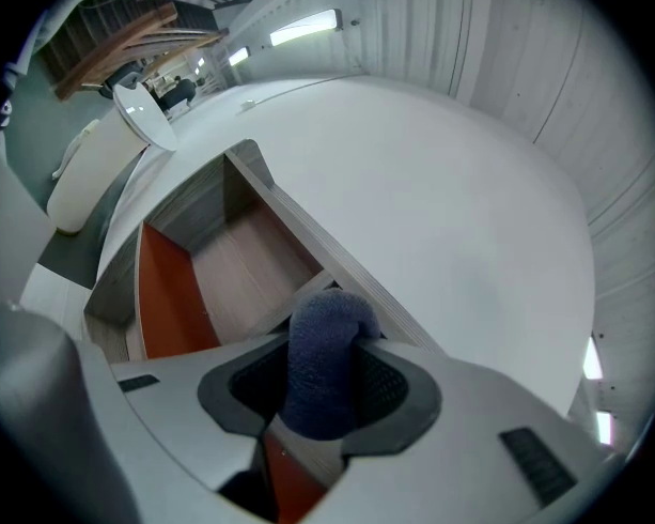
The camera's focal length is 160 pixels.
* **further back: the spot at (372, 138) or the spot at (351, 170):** the spot at (372, 138)
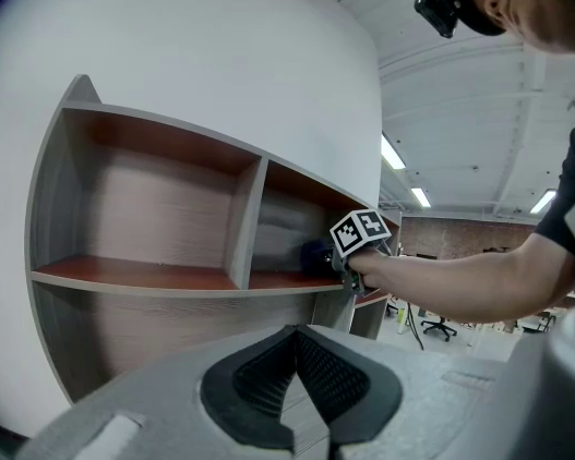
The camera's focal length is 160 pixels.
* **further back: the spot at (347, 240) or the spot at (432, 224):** the spot at (432, 224)
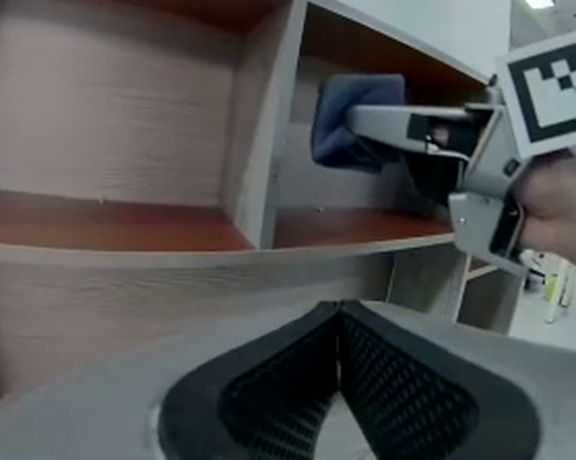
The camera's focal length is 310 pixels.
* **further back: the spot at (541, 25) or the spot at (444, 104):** the spot at (541, 25)
